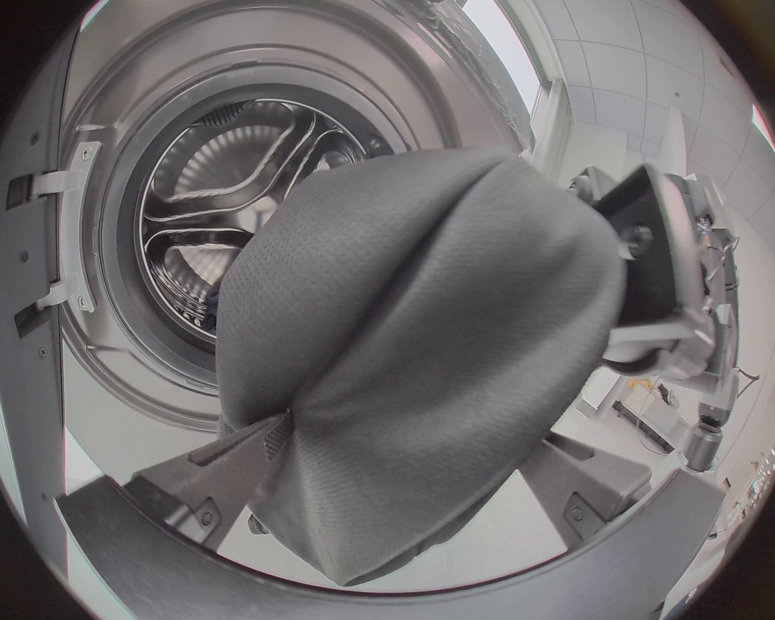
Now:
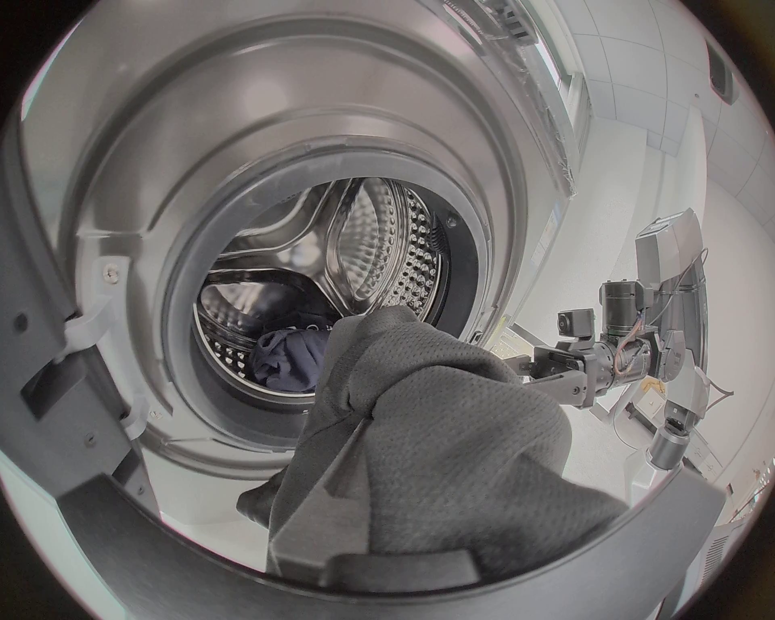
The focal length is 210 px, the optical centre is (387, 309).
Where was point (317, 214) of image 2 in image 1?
[275, 180]
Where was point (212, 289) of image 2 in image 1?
[177, 252]
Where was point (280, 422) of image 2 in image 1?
[203, 358]
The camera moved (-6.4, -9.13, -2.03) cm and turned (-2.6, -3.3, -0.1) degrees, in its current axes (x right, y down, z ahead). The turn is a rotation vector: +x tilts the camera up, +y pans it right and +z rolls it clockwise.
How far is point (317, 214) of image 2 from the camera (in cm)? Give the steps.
Same point in image 1: (275, 180)
Lens distortion: too large to triangulate
Estimated depth ≈ 35.7 cm
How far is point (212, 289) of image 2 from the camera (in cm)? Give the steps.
Same point in image 1: (177, 252)
Lens distortion: too large to triangulate
Estimated depth ≈ 32.9 cm
